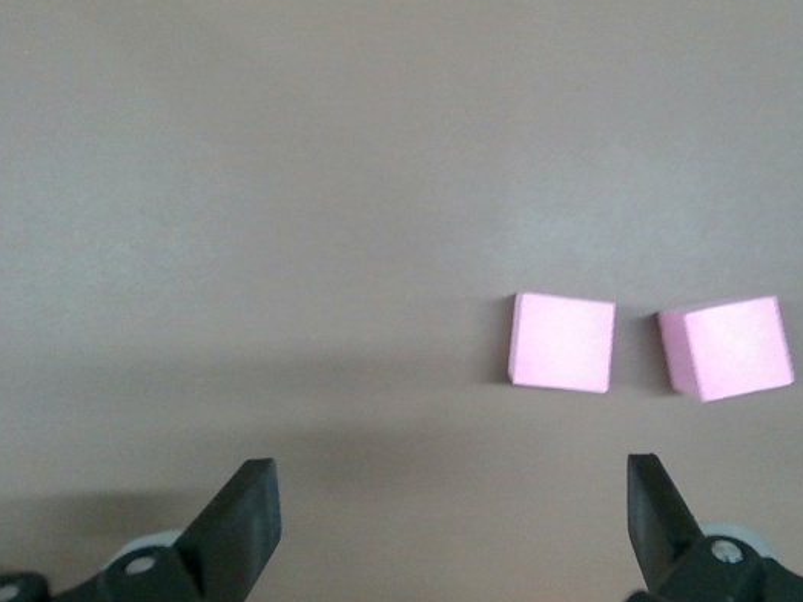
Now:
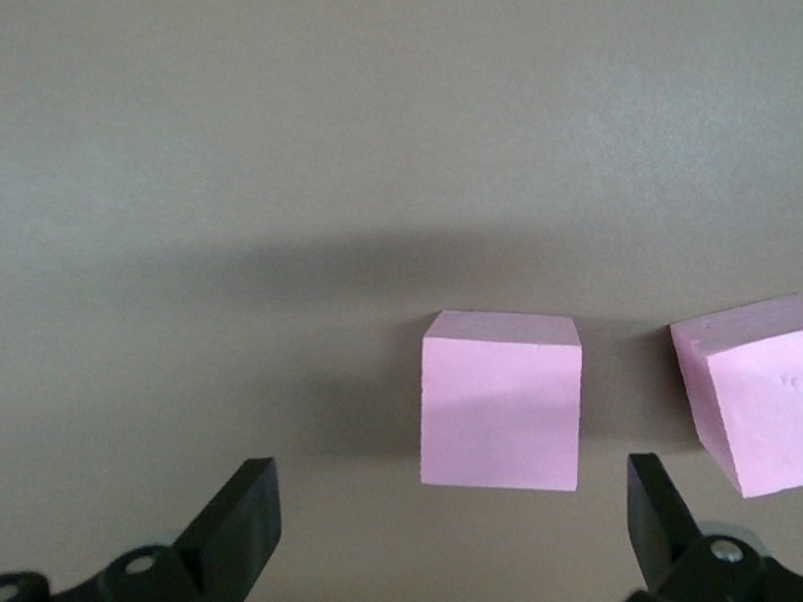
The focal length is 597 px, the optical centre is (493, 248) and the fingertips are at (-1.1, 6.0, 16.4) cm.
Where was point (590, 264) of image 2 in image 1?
[612, 270]
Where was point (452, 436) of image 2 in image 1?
[533, 356]
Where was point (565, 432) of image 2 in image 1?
[601, 357]
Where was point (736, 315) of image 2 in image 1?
[698, 305]
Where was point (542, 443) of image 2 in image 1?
[587, 362]
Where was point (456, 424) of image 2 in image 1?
[537, 348]
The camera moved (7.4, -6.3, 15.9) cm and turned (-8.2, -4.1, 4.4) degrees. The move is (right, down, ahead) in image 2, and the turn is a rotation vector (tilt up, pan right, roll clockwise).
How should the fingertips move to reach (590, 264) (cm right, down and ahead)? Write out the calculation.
In image 1: (612, 270)
Lens distortion: small
Without the rotation = (612, 270) rotated by (8.2, 4.1, -4.4) degrees = (656, 173)
Parallax in y = 173 - 264 = -91 px
Pixels from centre = 173 - 248 = -75 px
Depth = (focal length * move down - pixels from centre * move ahead) / parallax = (597 * (-6.3) - (-75) * 15.9) / (-91) = (-3761.1 - (-1192.5)) / (-91) = -2568.6 / (-91) = 28.2 cm
Right of the camera = (x - centre x) * depth / focal length = (590 - 493) * 28.2 / 597 = 4.6 cm
Down from the camera = (y - centre y) * depth / focal length = (264 - 248) * 28.2 / 597 = 0.8 cm
Offset = (right, down, depth) - fingertips = (4.6, 0.8, 28.2) - (-1.1, 6.0, 16.4) = (5.7, -5.2, 11.8) cm
Between the fingers? no
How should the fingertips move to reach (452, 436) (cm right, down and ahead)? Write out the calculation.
In image 1: (533, 356)
Lens distortion: small
Without the rotation = (533, 356) rotated by (8.2, 4.1, -4.4) degrees = (580, 265)
Parallax in y = 265 - 436 = -171 px
Pixels from centre = 265 - 248 = 17 px
Depth = (focal length * move down - pixels from centre * move ahead) / parallax = (597 * (-6.3) - 17 * 15.9) / (-171) = (-3761.1 - 270.3) / (-171) = -4031.4 / (-171) = 23.6 cm
Right of the camera = (x - centre x) * depth / focal length = (452 - 493) * 23.6 / 597 = -1.6 cm
Down from the camera = (y - centre y) * depth / focal length = (436 - 248) * 23.6 / 597 = 7.4 cm
Offset = (right, down, depth) - fingertips = (-1.6, 7.4, 23.6) - (-1.1, 6.0, 16.4) = (-0.5, 1.4, 7.2) cm
Between the fingers? no
